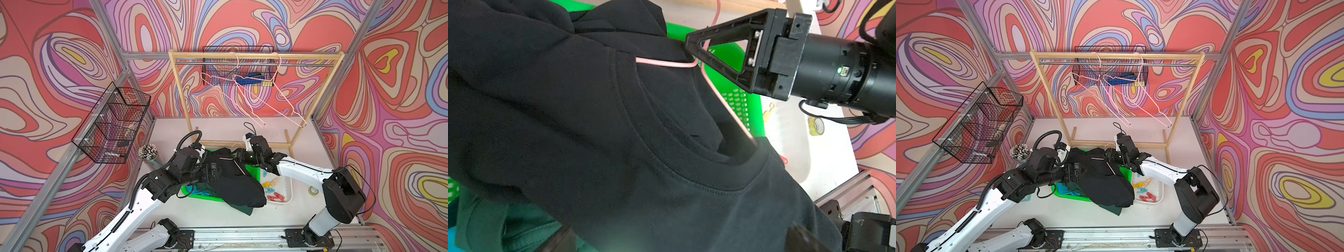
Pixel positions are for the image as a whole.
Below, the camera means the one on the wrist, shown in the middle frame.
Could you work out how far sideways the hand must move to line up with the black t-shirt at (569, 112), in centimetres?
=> Left: 7.8 cm.
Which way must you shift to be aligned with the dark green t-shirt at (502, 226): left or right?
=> Left.
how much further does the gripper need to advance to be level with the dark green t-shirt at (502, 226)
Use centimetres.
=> Approximately 3.5 cm.
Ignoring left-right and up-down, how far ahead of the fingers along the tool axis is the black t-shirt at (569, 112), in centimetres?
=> Approximately 7.6 cm.
